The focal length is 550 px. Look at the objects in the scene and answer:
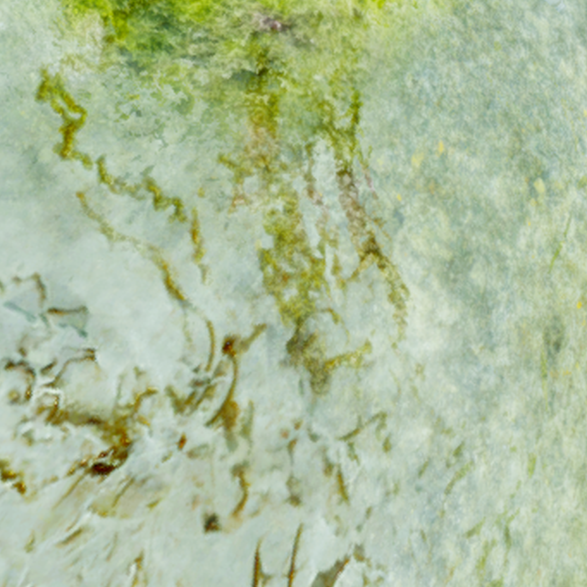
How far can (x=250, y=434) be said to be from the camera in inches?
90.4

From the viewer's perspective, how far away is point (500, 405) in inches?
110

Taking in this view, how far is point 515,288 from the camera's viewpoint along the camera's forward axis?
2.90 meters

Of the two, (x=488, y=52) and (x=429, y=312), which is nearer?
(x=429, y=312)

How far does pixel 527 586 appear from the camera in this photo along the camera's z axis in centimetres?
280

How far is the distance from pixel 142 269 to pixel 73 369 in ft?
1.50

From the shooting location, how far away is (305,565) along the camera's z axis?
230cm

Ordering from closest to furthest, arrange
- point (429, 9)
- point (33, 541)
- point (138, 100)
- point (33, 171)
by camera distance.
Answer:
point (33, 541) < point (33, 171) < point (138, 100) < point (429, 9)

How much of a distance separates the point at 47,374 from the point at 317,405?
1076 mm

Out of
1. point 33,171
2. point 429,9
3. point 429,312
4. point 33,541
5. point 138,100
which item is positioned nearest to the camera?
point 33,541

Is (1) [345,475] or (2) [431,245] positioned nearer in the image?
(1) [345,475]

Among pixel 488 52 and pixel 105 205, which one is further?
pixel 488 52

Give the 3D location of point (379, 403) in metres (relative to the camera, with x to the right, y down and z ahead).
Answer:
(0.39, 0.48, 2.49)

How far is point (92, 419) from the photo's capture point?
2.13 meters

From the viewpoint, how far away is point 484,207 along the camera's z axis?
113 inches

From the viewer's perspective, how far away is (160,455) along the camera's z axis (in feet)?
7.18

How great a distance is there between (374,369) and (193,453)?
0.86 metres

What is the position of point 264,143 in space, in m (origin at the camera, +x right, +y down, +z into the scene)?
(-0.13, -0.68, 2.44)

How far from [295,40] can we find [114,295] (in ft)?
4.76

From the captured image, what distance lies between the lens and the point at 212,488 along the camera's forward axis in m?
2.23

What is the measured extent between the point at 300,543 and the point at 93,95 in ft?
6.69

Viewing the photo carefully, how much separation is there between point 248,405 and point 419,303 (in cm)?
94

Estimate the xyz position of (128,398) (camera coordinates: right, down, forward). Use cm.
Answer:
(-64, 40, 218)
